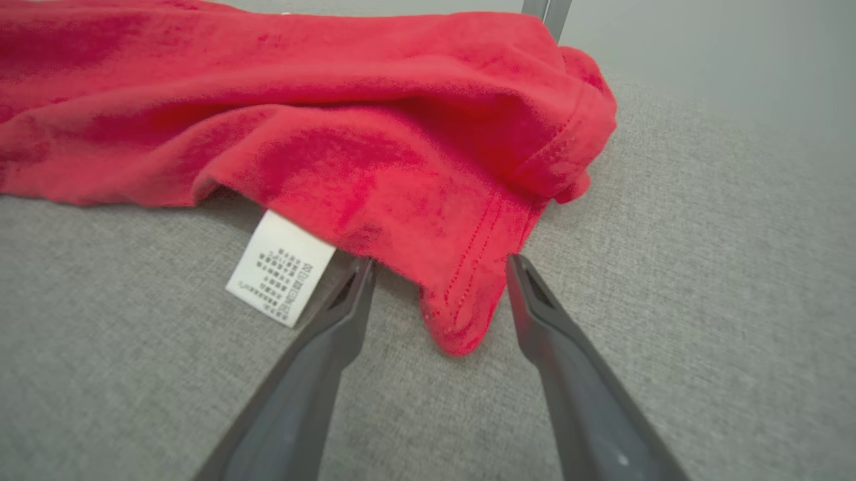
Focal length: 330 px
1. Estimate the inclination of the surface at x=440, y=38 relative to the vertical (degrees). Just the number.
76
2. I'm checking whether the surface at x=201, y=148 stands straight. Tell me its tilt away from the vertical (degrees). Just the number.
23
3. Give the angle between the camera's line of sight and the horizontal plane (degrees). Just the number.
54
